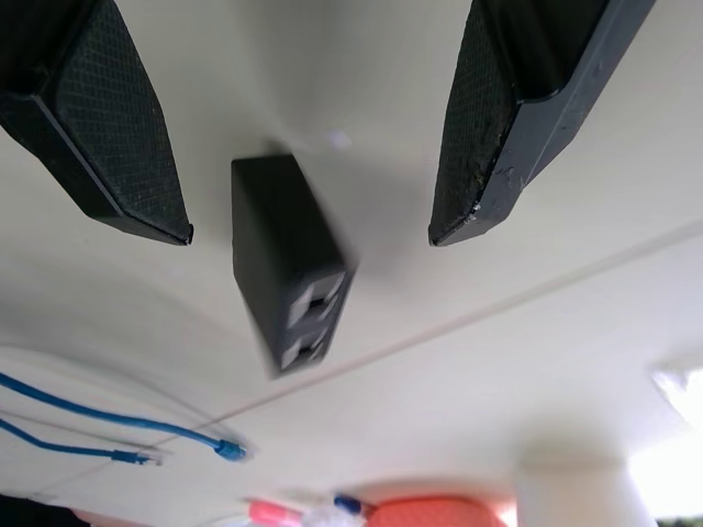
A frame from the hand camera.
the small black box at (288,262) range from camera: 10.3 centimetres
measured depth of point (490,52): 6.2 centimetres
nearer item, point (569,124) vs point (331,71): point (569,124)
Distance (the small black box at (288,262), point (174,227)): 2.7 centimetres
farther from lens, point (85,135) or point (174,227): point (174,227)
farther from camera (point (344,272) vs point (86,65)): point (344,272)
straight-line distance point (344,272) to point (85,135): 6.2 centimetres
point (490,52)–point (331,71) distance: 4.8 centimetres
